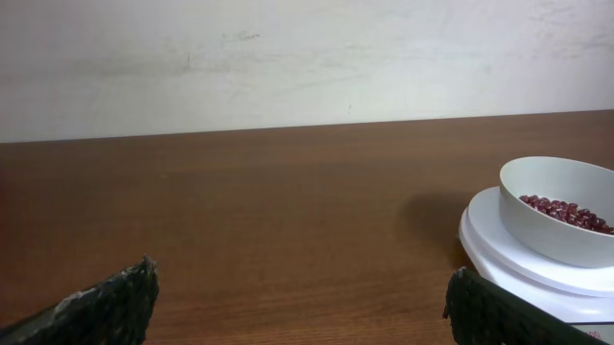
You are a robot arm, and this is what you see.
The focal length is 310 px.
Looking at pixel (360, 229) and pixel (327, 19), the camera sits closer to pixel (360, 229).
The depth at pixel (252, 20) is 21 in.
Between pixel (154, 197) and pixel (149, 332), the greater distance from the camera belongs to pixel (154, 197).
The estimated depth of pixel (525, 321) from the camera is 3 in.
Pixel (413, 318) has a depth from the camera of 10 in.
The 3D distance between pixel (413, 318) and pixel (149, 332) comes to 9 in.
The vector from pixel (154, 197) to pixel (327, 19) has a length of 16 in.
